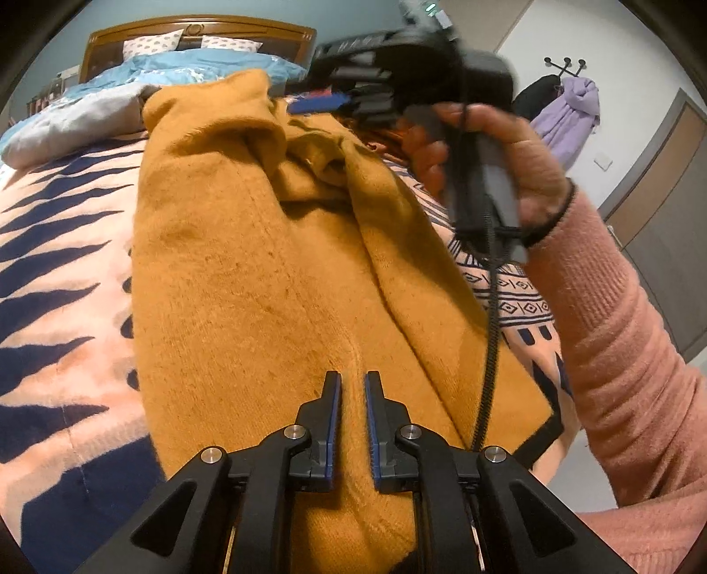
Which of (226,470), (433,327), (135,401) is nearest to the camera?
(226,470)

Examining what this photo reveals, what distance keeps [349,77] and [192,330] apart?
0.715ft

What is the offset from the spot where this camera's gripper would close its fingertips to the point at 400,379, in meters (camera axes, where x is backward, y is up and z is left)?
(-0.014, -0.004, -0.025)

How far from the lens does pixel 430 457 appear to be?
2.74 inches

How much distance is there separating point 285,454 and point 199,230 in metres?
0.124

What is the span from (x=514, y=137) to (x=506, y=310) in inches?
8.66

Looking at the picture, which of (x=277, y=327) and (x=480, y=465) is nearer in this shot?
(x=480, y=465)

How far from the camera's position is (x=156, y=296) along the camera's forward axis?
4.19 inches

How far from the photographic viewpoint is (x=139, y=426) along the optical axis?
84 millimetres

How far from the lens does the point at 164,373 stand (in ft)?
0.307

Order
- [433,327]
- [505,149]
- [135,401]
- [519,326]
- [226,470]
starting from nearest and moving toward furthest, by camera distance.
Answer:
[226,470], [135,401], [505,149], [433,327], [519,326]

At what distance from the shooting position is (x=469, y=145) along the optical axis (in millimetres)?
115

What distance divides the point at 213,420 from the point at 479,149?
17.9 cm

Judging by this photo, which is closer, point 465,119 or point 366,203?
point 465,119

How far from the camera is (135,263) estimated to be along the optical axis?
11.1 cm

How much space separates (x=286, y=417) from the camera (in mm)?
103

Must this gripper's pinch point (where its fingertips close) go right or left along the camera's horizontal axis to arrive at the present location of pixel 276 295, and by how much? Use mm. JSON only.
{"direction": "left", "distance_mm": 37}

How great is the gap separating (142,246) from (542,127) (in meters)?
1.642

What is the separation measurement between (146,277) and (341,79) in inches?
8.14

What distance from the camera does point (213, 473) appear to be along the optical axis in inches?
2.38

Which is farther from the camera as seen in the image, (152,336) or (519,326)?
(519,326)

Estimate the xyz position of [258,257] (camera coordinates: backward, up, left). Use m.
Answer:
(-0.132, 0.027, 0.049)

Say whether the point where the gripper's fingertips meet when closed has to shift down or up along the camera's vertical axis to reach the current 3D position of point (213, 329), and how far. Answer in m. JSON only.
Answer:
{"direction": "up", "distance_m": 0.026}

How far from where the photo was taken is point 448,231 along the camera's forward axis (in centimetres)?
33.0

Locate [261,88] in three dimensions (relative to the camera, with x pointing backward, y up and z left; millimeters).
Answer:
(-172, 196, 82)

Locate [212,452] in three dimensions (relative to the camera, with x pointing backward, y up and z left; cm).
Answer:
(-6.8, -4.5, 4.5)

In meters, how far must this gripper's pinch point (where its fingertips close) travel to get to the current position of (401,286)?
0.072
